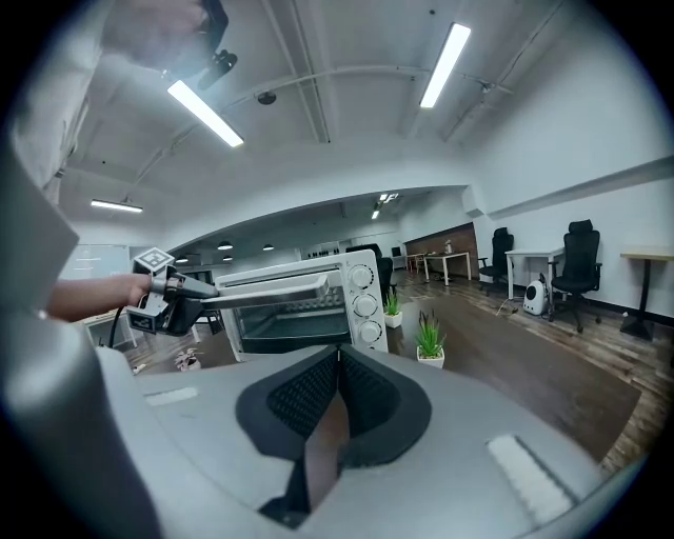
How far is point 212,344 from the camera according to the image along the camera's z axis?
0.53m

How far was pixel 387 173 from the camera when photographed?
2.62 meters

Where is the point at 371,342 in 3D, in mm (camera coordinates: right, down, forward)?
(73, 174, 336)

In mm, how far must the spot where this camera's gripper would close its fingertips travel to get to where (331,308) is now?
492

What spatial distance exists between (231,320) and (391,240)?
5050 millimetres

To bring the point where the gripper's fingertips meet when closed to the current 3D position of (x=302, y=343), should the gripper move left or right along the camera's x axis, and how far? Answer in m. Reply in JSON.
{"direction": "left", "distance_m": 0.089}

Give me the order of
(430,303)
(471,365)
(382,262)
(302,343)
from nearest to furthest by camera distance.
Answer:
(471,365) → (302,343) → (430,303) → (382,262)

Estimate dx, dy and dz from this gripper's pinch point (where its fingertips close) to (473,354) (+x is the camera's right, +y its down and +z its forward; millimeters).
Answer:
(317, 150, 165)

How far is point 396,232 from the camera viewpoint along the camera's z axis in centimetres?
486.2

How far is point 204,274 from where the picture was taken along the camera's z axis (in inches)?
187.24

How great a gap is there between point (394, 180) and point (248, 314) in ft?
10.05

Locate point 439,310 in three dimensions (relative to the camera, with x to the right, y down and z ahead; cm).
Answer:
(41.0, 17.8, 57.1)

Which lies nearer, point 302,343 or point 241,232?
point 302,343

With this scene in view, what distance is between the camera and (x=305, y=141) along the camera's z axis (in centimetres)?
264.8

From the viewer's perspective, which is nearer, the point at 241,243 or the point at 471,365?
the point at 471,365

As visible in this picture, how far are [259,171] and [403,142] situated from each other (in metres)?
2.95

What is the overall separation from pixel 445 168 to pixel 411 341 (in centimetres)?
347.1

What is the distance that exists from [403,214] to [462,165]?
2459 millimetres

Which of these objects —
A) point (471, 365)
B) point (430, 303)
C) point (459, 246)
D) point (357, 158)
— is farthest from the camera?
point (459, 246)

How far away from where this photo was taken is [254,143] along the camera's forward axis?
2.34 m

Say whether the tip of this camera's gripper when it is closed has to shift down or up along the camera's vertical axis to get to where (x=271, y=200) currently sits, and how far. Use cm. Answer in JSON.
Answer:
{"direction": "up", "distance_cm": 135.6}

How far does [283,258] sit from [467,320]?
16.246 feet

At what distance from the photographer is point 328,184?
275.6 centimetres

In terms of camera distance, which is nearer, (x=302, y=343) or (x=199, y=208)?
(x=302, y=343)

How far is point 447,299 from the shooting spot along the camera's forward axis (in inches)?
25.94

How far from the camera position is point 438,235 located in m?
4.30

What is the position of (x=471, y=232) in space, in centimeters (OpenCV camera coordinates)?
(303.1, -78.6, 297.2)
